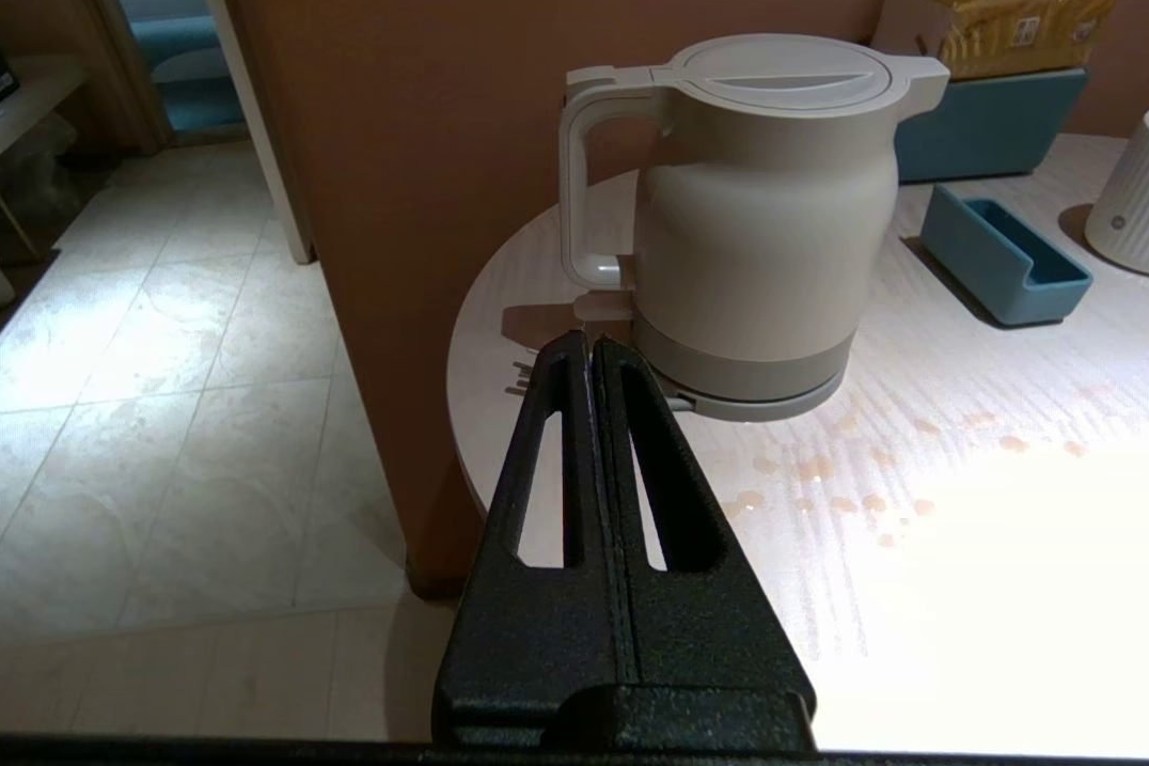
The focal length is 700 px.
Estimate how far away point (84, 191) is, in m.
2.465
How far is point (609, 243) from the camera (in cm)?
60.1
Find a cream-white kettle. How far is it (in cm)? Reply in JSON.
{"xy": [766, 187], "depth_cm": 36.1}
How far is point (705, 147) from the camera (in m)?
0.364
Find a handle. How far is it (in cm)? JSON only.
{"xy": [609, 91], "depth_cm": 37.9}
